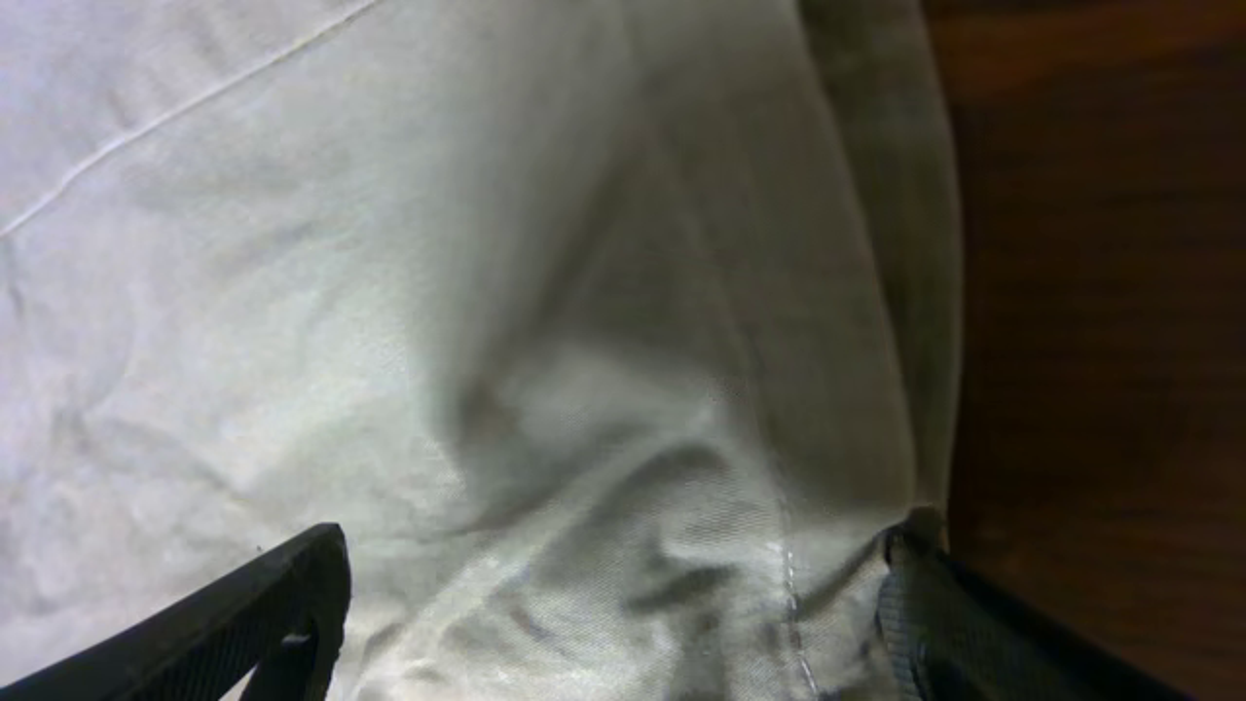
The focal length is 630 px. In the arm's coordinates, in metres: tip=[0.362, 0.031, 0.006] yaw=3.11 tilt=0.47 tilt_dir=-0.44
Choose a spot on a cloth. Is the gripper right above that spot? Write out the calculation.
Cloth: pixel (477, 269)
Spot straight below the gripper: (652, 534)
Gap right in the image ≈ -0.032 m
Gap up in the image ≈ 0.043 m
Image right, in the arm's axes = (cos(yaw), sin(yaw)) = (cos(3.11), sin(3.11)) = (-1.000, 0.032)
Image up, in the arm's axes = (-sin(yaw), cos(yaw)) = (-0.032, -1.000)
Move = gap right · image right + gap up · image up = -0.032 · (-1.000, 0.032) + 0.043 · (-0.032, -1.000) = (0.031, -0.044) m
Target = tip + move = (0.362, 0.031) + (0.031, -0.044) = (0.393, -0.013) m
Length of the move = √(0.031² + (-0.044)²) = 0.054 m
Lined up (within 0.02 m)? 0.054 ≥ 0.02, so no
